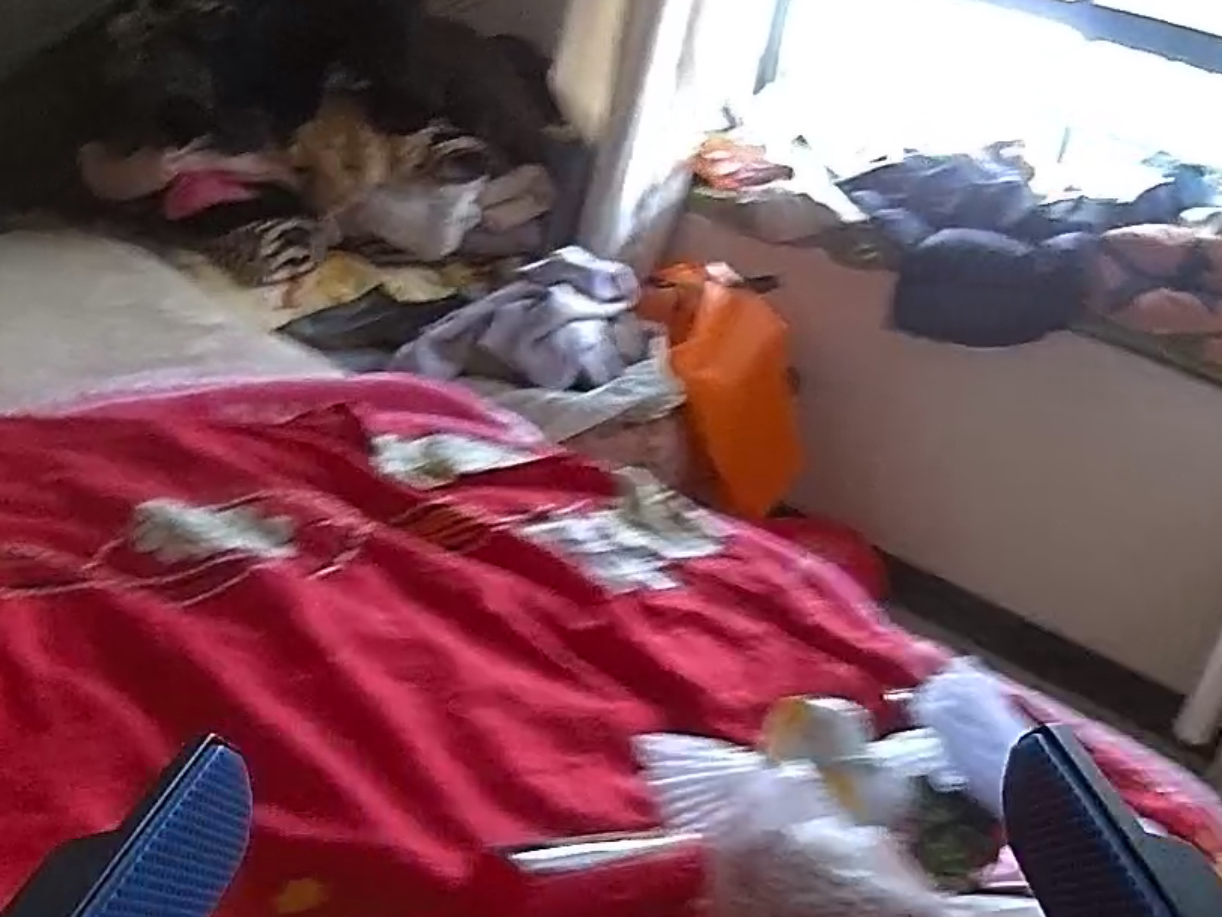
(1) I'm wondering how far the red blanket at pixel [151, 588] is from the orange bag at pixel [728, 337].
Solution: 132.7 centimeters
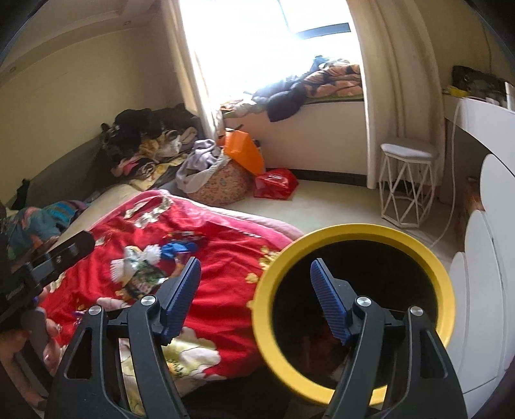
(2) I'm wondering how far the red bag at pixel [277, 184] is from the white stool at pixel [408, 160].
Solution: 97.9 centimeters
